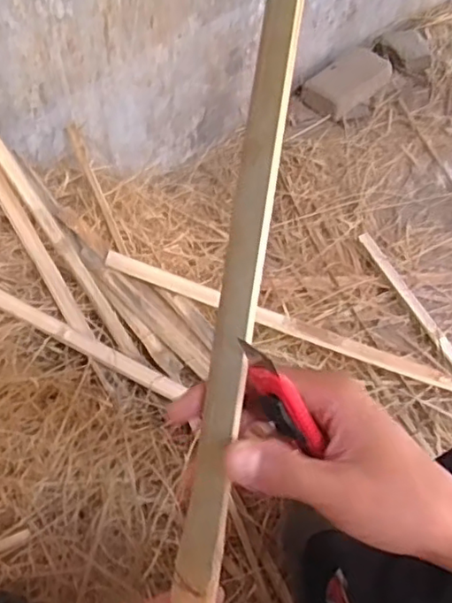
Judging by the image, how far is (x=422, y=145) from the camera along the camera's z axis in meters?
1.38

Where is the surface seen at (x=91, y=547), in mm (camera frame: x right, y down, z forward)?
(-185, 334, 834)

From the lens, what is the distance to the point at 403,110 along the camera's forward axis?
1429 mm

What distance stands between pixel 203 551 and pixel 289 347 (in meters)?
0.77

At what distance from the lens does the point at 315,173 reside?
1314 millimetres

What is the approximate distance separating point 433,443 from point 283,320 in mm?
319

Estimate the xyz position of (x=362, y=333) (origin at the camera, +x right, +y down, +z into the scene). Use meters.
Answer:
(0.234, 0.054, 1.121)

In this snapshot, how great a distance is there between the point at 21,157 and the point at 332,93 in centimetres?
75.5

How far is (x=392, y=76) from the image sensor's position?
4.818 feet

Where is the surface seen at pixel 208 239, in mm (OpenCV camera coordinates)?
(-35, -114, 1103)

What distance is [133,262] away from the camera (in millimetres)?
922

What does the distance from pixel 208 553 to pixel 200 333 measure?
2.064ft

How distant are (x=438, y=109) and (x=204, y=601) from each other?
136.5 centimetres

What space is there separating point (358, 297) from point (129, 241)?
0.43 m

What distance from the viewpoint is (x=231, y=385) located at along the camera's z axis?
1.008 feet

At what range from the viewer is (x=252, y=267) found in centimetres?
30.8

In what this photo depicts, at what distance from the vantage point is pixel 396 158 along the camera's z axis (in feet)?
4.45

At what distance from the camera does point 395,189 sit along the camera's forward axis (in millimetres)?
1313
